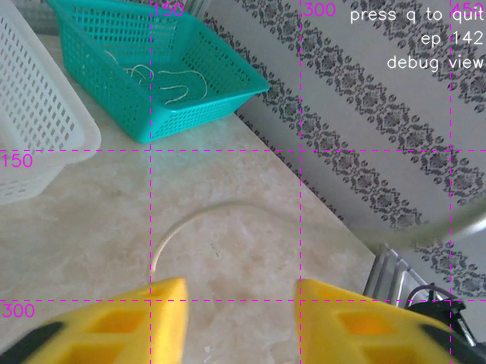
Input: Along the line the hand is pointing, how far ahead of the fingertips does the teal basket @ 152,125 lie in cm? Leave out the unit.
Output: 34
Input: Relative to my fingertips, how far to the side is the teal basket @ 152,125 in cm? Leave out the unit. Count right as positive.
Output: -12
